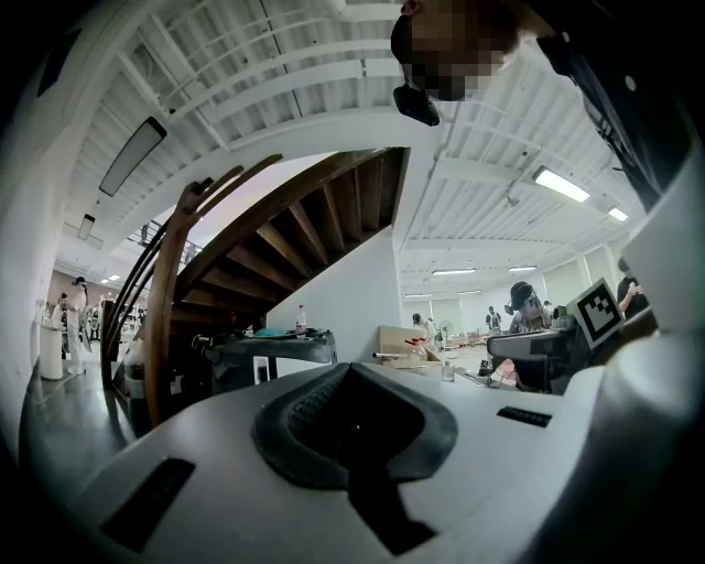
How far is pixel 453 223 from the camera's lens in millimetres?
2303

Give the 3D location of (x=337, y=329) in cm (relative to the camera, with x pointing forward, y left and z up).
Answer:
(201.0, 13.4, -59.5)

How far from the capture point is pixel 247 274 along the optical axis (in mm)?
1436

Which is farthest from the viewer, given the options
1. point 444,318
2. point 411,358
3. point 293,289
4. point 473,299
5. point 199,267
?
point 444,318

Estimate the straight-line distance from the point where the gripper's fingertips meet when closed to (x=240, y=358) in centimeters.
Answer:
83.4

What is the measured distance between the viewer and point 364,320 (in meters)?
2.030

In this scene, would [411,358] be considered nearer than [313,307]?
Yes

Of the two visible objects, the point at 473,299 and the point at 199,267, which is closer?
the point at 199,267

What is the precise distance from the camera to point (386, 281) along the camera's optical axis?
2.134m

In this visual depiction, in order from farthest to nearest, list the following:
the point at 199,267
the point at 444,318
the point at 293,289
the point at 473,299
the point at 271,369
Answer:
1. the point at 444,318
2. the point at 473,299
3. the point at 293,289
4. the point at 199,267
5. the point at 271,369

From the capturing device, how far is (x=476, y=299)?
415.3cm

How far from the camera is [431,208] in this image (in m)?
2.013

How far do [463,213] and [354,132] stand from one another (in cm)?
201.3

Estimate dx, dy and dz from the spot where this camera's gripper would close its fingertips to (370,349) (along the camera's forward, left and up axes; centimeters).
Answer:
(182.9, -26.5, -77.8)

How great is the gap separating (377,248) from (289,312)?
1.456m

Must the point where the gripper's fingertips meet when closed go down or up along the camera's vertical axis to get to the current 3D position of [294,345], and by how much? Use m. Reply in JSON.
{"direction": "down", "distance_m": 0.271}

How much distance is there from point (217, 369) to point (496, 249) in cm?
463.2

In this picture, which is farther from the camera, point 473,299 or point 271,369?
point 473,299

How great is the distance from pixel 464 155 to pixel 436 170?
18.65 inches

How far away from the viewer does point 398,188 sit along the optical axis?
1581mm

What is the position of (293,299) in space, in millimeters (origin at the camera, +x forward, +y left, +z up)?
(2096, 716, -221)

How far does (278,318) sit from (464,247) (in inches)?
134.90

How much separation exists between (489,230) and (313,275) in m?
3.144

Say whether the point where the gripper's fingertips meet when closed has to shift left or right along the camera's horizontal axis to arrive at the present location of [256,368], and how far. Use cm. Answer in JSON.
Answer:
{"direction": "left", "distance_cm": 44.3}

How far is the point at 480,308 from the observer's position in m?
4.136

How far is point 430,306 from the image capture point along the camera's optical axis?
4986mm

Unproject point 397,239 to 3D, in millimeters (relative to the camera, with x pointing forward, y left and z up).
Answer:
(2358, -722, 633)
